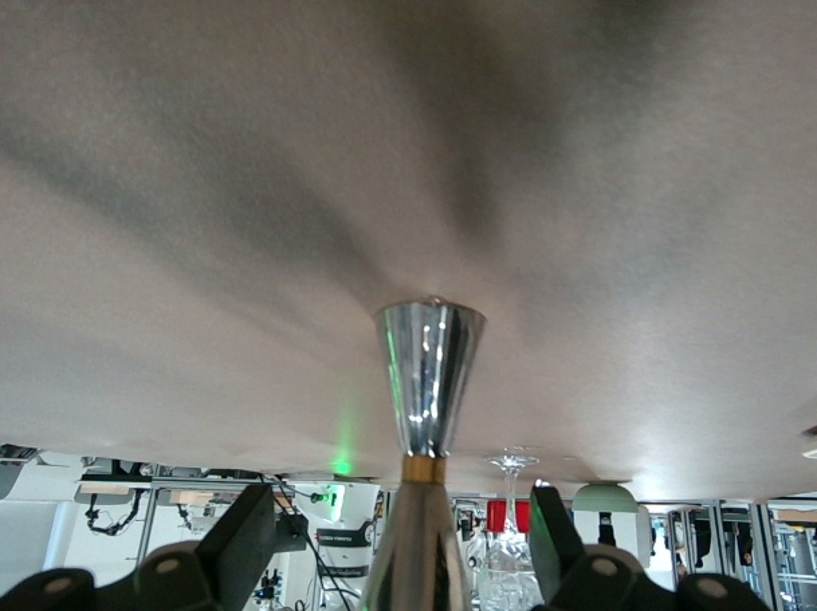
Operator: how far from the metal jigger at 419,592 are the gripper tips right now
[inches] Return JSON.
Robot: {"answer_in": 0.9}
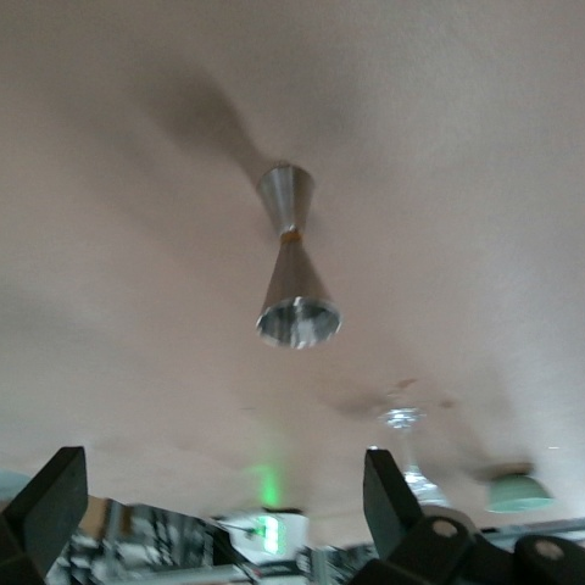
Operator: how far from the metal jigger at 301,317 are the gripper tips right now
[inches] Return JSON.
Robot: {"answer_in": 5.2}
